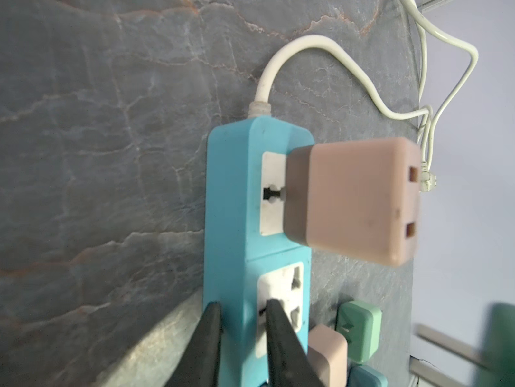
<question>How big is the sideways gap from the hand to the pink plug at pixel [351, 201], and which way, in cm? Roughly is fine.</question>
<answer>right by 4 cm</answer>
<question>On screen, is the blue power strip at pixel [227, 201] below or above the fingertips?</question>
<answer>above</answer>
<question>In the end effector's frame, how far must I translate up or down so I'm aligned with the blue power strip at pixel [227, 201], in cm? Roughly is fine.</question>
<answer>up by 4 cm</answer>
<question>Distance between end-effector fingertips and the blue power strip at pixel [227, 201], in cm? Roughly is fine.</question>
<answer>5 cm</answer>
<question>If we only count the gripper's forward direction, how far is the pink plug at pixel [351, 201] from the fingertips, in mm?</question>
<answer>5 mm</answer>
